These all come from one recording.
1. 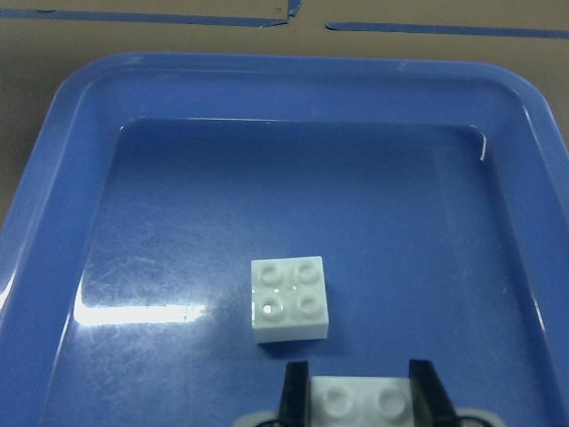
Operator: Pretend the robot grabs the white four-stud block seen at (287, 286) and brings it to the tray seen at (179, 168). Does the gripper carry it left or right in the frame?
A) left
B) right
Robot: A
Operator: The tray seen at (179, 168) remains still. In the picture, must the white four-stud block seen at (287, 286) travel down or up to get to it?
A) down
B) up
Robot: B
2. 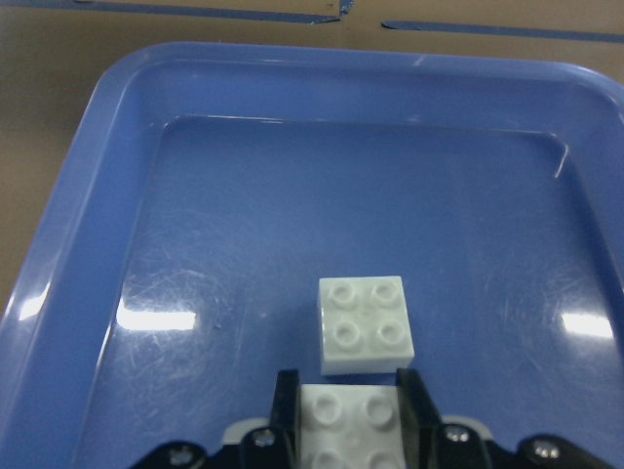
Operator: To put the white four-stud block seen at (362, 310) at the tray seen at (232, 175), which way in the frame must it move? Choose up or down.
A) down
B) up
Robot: B
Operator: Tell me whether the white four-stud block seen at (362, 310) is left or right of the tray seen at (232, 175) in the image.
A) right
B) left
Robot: A
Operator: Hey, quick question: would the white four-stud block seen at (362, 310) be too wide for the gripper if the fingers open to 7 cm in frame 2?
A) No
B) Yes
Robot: A
